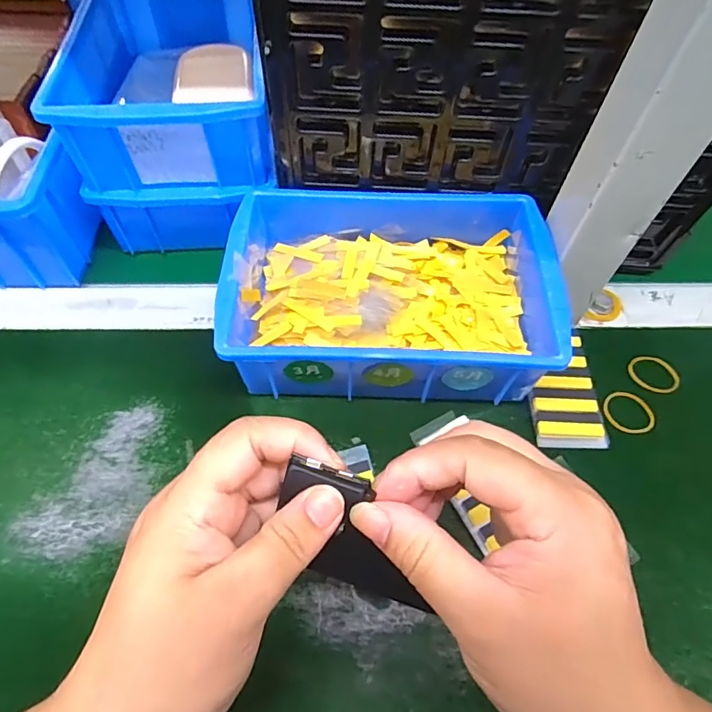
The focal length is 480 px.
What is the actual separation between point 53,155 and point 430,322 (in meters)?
0.264

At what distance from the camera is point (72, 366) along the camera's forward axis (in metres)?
0.317

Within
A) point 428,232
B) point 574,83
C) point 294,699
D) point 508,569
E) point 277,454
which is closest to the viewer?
point 508,569

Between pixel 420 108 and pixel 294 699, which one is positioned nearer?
pixel 294 699

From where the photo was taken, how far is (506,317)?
31.0cm

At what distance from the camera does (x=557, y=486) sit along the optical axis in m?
0.150

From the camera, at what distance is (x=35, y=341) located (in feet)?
1.083

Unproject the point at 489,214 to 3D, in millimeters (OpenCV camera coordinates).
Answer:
(92, -98, 333)

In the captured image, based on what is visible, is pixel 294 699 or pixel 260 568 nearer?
pixel 260 568

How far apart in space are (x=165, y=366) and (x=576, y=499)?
0.262m

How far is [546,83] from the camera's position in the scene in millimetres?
261

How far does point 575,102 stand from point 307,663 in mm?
327

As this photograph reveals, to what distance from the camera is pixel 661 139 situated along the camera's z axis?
0.226 m

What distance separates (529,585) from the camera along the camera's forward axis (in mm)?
146

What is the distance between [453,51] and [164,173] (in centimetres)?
19.5

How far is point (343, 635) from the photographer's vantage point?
0.243 meters

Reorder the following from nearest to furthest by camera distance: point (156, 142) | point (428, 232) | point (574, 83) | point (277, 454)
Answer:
1. point (277, 454)
2. point (574, 83)
3. point (156, 142)
4. point (428, 232)

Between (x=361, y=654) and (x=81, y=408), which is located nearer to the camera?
(x=361, y=654)

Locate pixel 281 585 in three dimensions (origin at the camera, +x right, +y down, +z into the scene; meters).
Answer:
(-0.024, 0.075, 0.158)

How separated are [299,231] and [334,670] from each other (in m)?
0.272

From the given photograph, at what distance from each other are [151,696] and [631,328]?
357 mm

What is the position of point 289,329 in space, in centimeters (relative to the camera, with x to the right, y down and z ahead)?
(-4.2, -1.7, 30.2)

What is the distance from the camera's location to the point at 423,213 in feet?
1.106
